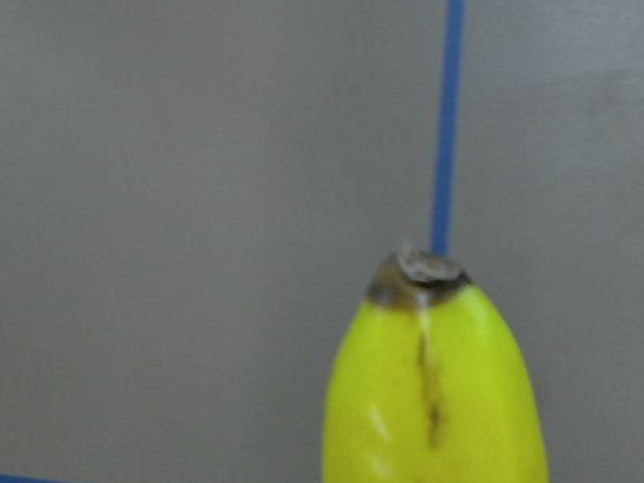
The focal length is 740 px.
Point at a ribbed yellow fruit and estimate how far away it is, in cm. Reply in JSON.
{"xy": [435, 472], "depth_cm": 12.0}
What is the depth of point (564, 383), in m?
0.40
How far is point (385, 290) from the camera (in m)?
0.14
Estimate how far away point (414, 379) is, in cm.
12.8
